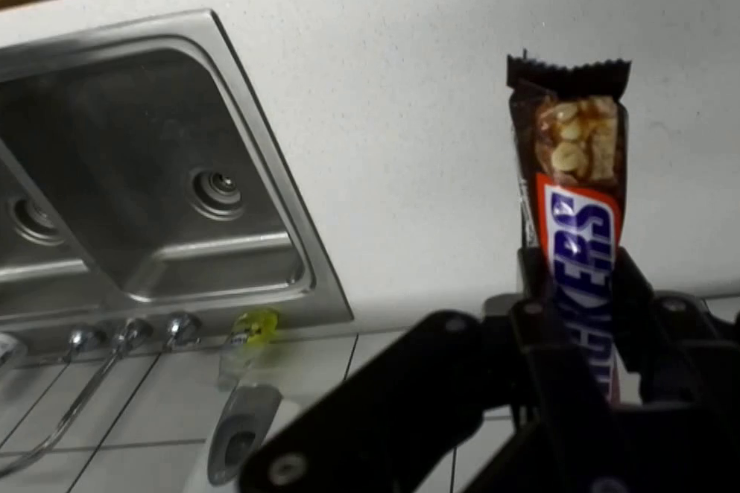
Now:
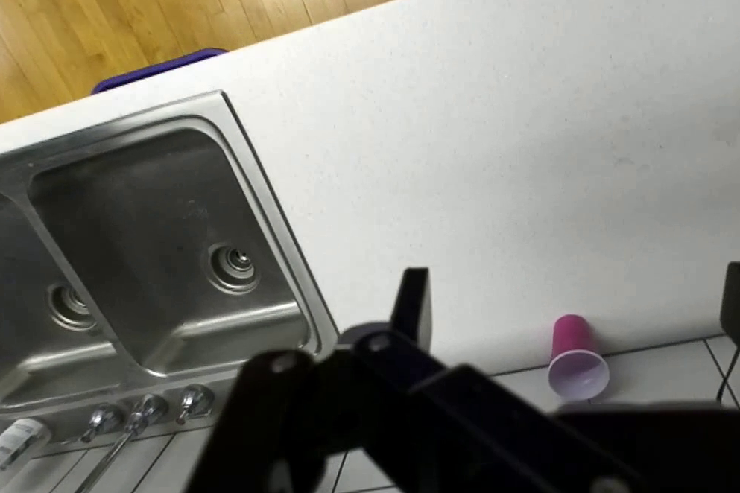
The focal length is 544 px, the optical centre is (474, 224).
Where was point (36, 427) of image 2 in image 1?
[11, 343]
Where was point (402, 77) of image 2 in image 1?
[425, 13]
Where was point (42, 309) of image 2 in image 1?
[4, 220]
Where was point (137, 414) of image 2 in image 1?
[120, 337]
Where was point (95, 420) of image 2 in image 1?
[75, 340]
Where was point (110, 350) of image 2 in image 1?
[82, 268]
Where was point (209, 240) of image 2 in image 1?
[191, 164]
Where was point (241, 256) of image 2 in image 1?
[226, 180]
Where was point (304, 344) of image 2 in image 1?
[297, 278]
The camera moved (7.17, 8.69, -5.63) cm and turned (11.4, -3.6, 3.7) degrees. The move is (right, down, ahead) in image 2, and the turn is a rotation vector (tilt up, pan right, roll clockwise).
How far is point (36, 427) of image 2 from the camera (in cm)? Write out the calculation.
In image 1: (11, 343)
Lens distortion: small
Corrected for the turn = (11, 343) rotated by (-11.4, 3.6, -3.7) degrees = (50, 484)
Shift in y = 484 - 427 = 57 px
Pixels from centre = 484 - 224 = 260 px
Depth = (focal length * move down - pixels from centre * move ahead) / shift = (544 * 8.69 - 260 * (-5.63)) / 57 = (4727.36 - (-1463.8)) / 57 = 6191.16 / 57 = 108.6 cm
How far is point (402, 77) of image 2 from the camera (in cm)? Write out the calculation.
In image 1: (425, 13)
Lens distortion: small
Corrected for the turn = (425, 13) rotated by (-11.4, 3.6, -3.7) degrees = (452, 133)
Shift in y = 133 - 77 = 56 px
Pixels from centre = 133 - 224 = -91 px
Depth = (focal length * move down - pixels from centre * move ahead) / shift = (544 * 8.69 - (-91) * (-5.63)) / 56 = (4727.36 - 512.33) / 56 = 4215.03 / 56 = 75.3 cm
